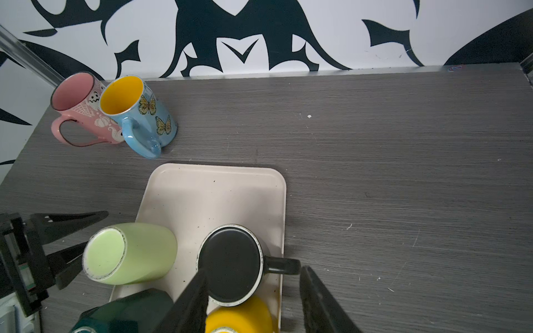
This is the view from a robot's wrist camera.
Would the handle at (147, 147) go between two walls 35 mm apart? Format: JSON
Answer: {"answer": false}
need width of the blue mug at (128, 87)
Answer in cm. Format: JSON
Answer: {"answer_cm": 8.1}
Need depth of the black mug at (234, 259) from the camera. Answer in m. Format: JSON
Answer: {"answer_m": 0.216}
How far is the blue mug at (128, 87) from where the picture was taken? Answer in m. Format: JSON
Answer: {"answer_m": 0.351}
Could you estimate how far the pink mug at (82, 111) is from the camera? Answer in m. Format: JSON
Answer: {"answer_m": 0.338}
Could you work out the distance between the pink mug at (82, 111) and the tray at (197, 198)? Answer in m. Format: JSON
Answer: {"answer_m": 0.253}
